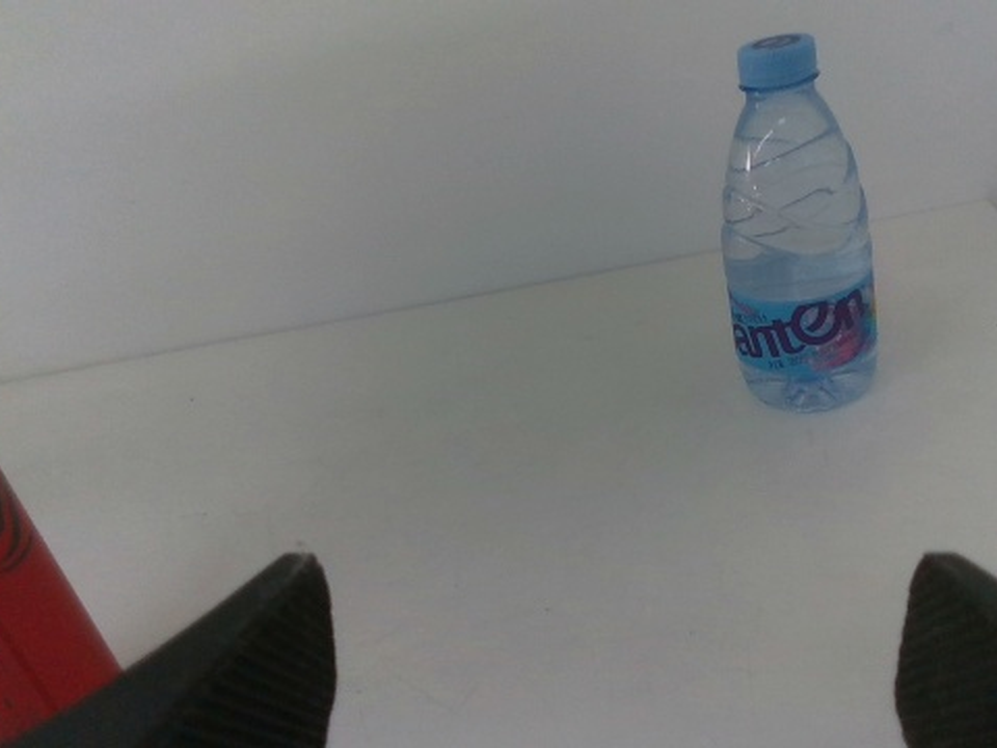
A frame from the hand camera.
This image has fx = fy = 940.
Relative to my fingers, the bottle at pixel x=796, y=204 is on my right.
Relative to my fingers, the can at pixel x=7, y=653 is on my left.
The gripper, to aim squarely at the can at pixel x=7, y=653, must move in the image down.
